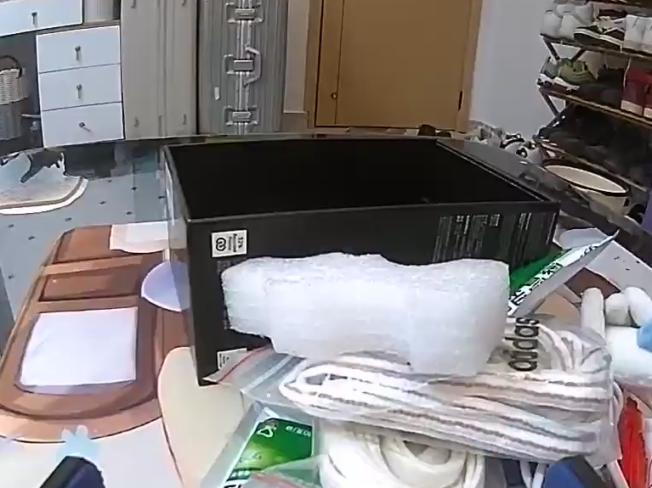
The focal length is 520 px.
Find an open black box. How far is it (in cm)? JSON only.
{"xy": [371, 221], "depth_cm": 20.1}
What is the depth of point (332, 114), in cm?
256.3
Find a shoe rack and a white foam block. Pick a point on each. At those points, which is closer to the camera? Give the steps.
Shoe rack: pixel (626, 42), depth ~ 130.4 cm
White foam block: pixel (371, 305), depth ~ 14.6 cm
Compare the depths: 14.6 < 130.4
Closer: white foam block
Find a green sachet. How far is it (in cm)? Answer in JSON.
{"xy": [257, 475], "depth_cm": 13.9}
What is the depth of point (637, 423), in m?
0.18
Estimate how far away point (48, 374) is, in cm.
21.0
